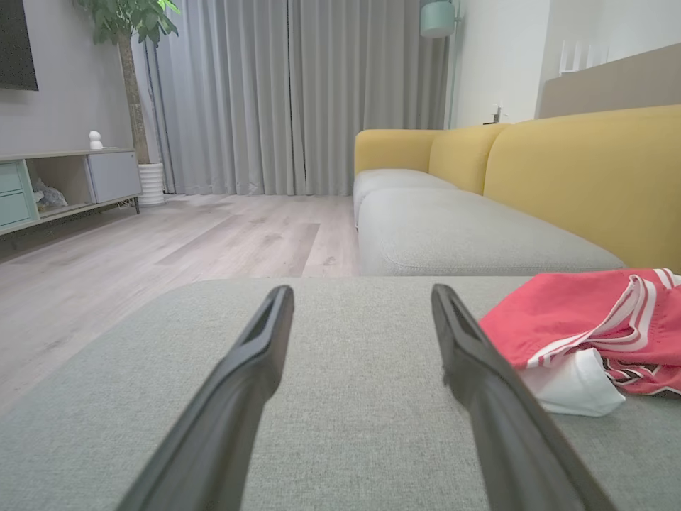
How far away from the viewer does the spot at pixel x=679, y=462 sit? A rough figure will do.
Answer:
Looks like 21 cm.
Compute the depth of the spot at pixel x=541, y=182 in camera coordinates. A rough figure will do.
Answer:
About 118 cm.
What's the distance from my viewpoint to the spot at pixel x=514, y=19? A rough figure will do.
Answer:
That's 202 cm.
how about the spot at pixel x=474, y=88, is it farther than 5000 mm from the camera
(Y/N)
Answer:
N
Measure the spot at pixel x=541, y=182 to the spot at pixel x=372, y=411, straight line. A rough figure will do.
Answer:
120 cm
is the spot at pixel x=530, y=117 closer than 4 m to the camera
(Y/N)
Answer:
Y
